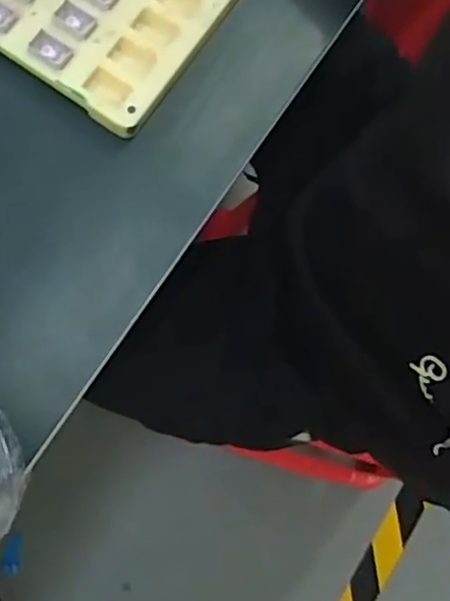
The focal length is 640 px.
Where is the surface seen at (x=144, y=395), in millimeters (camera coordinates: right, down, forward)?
(-74, 79, 569)

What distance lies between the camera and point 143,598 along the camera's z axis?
1154mm

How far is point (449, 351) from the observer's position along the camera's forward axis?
31.6 cm

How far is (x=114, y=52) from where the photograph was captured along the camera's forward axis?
0.47 metres

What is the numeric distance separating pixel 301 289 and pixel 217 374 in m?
0.10

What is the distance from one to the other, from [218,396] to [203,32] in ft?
1.00

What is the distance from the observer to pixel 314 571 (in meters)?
1.21

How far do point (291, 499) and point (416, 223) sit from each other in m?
0.96

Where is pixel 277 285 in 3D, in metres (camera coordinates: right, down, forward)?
(0.042, -0.017, 0.572)

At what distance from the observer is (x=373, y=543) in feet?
4.05

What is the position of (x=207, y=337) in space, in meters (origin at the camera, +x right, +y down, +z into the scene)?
(-0.019, 0.029, 0.571)

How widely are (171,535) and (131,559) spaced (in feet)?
0.26

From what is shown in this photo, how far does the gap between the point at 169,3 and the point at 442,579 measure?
0.85 m

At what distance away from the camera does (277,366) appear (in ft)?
1.85

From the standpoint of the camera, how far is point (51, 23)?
0.46 meters

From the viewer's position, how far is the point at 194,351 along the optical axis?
57.1 centimetres

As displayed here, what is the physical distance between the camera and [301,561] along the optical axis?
3.997ft
